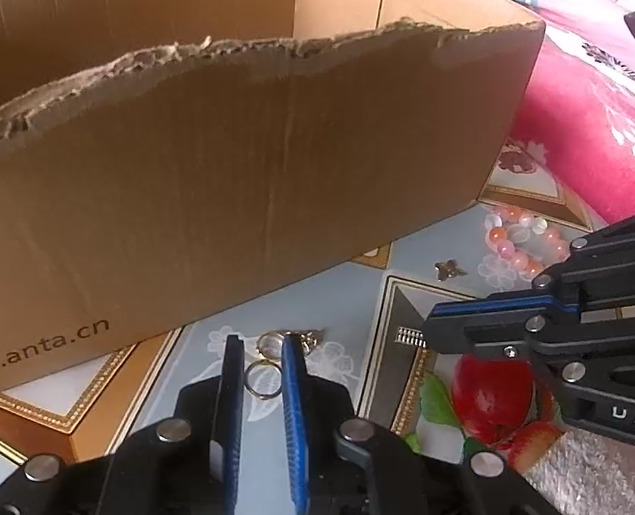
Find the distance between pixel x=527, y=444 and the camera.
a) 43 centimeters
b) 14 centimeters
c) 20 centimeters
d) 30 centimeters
b)
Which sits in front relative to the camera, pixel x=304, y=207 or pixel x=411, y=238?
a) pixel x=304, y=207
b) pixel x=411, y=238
a)
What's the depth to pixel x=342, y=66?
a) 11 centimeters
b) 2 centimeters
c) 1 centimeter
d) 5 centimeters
a)
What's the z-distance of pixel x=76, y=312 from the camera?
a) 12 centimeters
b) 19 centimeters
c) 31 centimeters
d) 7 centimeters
a)
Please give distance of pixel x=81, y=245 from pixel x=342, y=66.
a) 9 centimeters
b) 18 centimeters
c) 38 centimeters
a)
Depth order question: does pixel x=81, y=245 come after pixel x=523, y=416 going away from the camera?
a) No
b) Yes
a)
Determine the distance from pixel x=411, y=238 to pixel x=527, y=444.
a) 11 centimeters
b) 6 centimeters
a)
